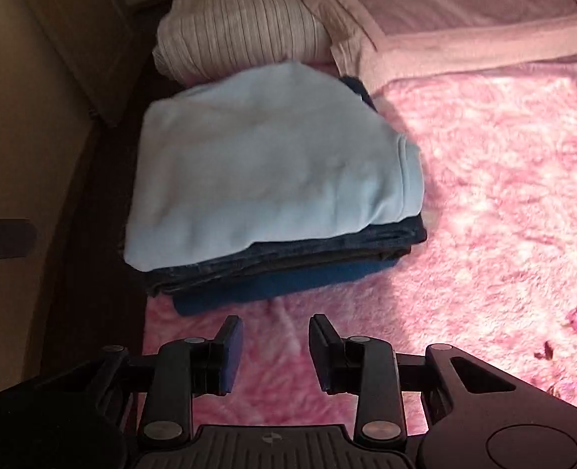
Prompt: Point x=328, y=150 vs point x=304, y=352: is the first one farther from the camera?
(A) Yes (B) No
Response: B

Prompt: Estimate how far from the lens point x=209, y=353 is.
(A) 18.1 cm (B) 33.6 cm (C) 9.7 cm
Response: C

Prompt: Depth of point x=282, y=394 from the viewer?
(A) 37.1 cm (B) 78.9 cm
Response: A

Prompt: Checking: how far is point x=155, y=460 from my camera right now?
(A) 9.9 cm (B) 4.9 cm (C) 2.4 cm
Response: B

